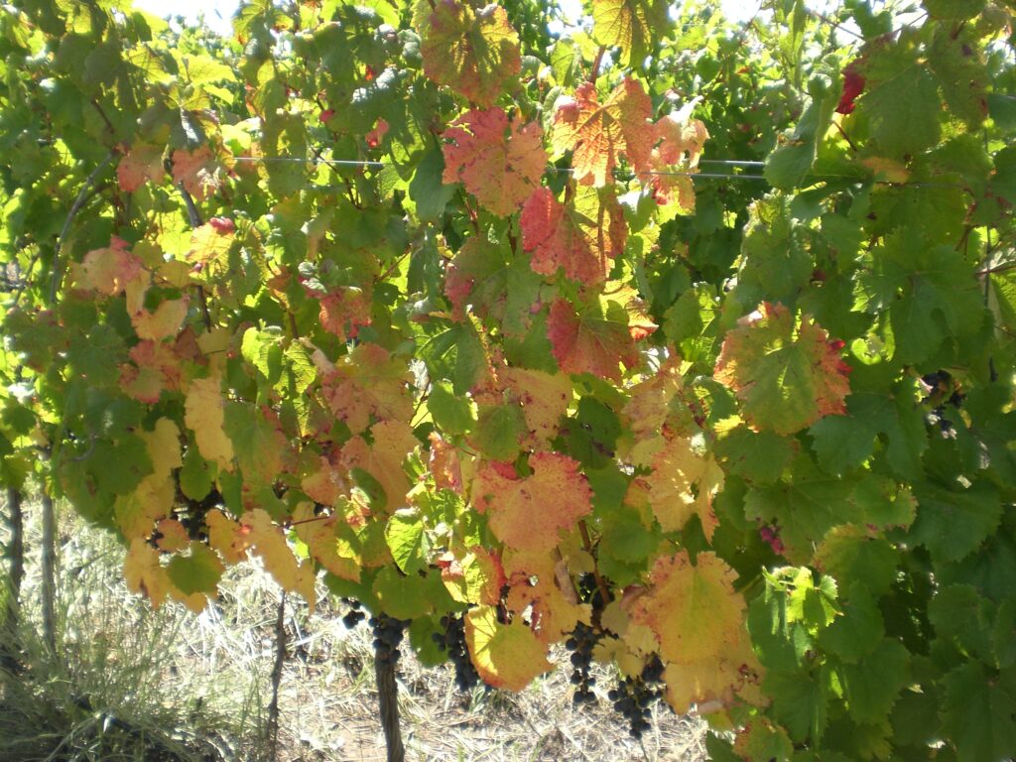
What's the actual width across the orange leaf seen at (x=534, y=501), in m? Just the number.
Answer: 0.1
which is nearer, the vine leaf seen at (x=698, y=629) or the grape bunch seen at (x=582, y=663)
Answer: vine leaf
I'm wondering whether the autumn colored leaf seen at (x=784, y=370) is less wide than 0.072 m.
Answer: no
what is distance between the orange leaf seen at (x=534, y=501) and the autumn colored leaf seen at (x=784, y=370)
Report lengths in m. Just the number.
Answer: 0.3
